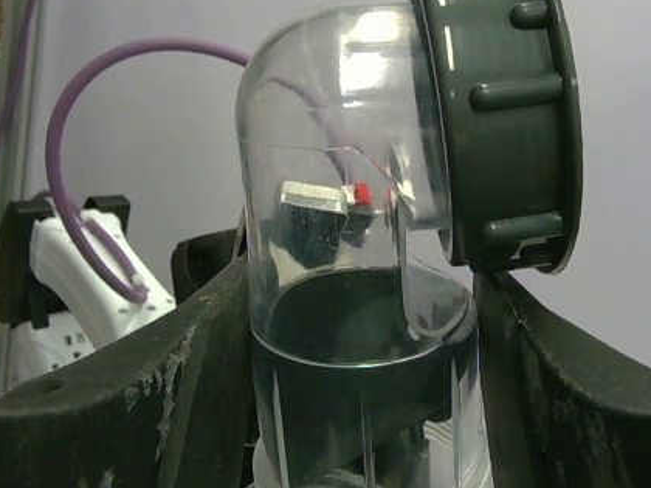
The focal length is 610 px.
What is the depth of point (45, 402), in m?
0.066
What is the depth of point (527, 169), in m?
0.100
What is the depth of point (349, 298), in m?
0.109
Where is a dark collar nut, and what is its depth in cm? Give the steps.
Location: (502, 99)
Opposite edges: (437, 112), (577, 93)
Size in pixels = sqrt((577 - 437)**2 + (112 - 93)**2) = 141 px
Real size ~ 2.3 cm
Distance = focal length * real size / size in pixels = 610 * 2.3 / 141 = 10.0 cm
